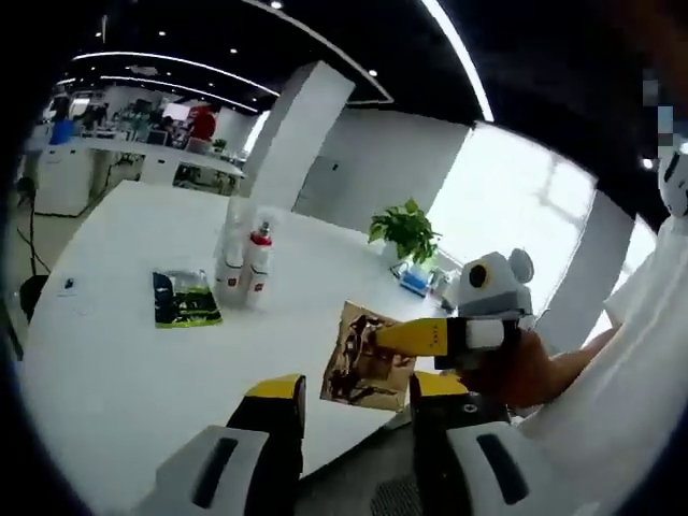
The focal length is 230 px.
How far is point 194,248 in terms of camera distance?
43.4cm

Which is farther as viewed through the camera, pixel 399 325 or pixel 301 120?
pixel 301 120

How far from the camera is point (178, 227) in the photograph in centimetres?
47.7

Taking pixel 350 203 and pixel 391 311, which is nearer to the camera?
pixel 391 311

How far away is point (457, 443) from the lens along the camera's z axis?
49 millimetres

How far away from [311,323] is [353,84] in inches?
125.71

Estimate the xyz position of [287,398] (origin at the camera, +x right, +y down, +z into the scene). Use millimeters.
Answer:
(-28, 53, 82)

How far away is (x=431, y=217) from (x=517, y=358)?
253.1 centimetres

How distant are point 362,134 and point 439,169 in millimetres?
1368

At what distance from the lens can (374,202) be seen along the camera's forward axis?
2.873m

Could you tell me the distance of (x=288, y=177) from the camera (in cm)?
260.0

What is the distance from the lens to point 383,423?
27.9 cm

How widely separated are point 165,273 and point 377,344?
1.327 feet

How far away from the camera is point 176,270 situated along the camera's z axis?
33.8cm

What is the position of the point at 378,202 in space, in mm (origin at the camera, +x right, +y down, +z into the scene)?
(320, -898, 2837)

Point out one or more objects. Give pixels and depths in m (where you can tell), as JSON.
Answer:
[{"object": "gold sachet", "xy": [366, 370], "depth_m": 0.127}, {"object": "white table", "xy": [96, 367]}]

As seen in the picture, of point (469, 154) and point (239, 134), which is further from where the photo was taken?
point (239, 134)

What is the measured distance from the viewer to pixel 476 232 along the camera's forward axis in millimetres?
2153
